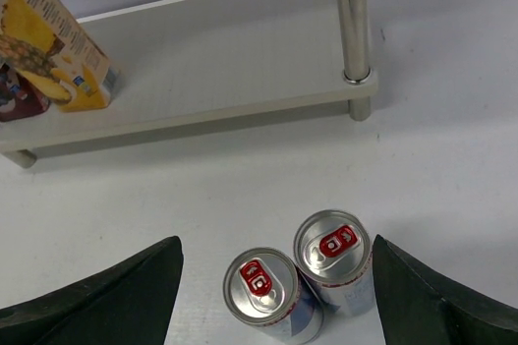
Q: Is the arm lined up on the can seen at <268, 295>, give or take 4 cm? (Y/N)
A: N
Q: In the approach direction, what's the distance between the fingertips and the can seen at <268, 295> in cm?
A: 3.2 cm
